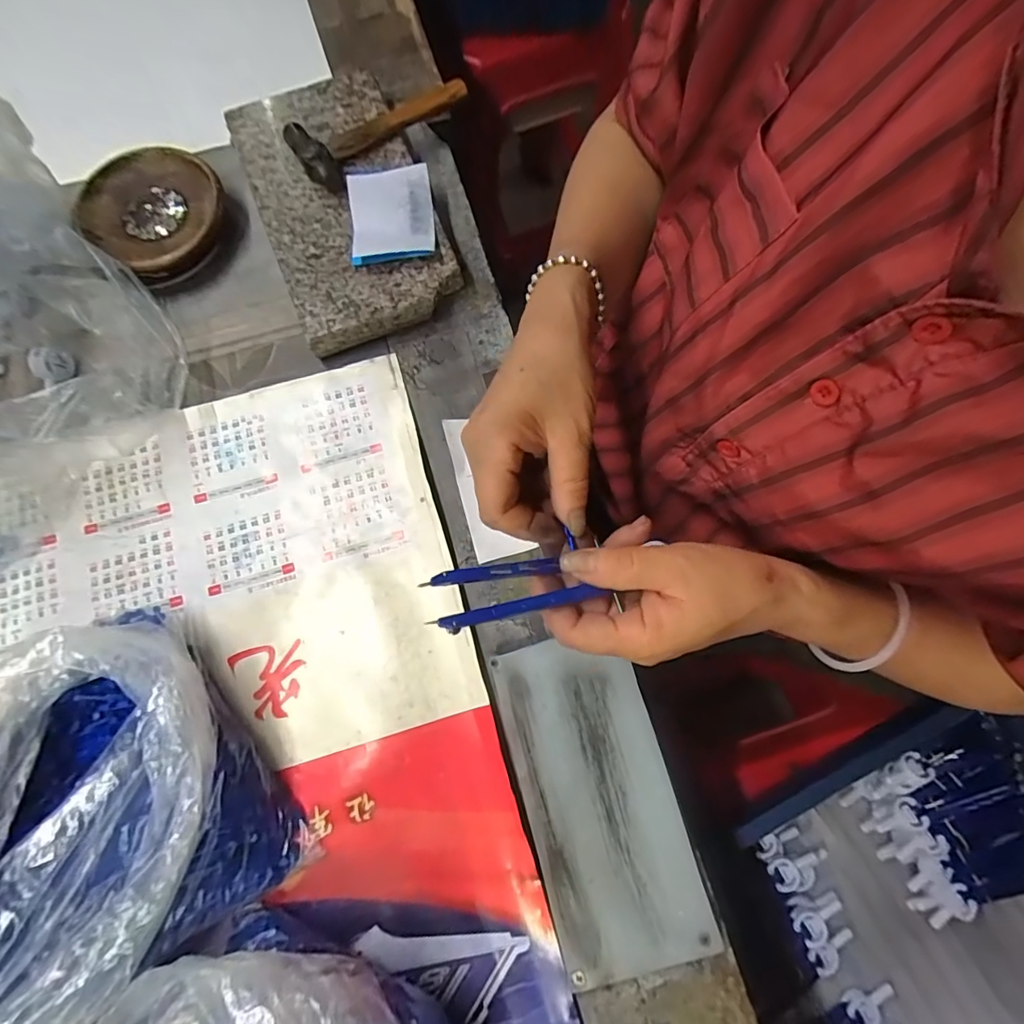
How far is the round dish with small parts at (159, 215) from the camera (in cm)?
40.8
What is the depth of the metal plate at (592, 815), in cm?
31.5
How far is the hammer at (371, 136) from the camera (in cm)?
41.0
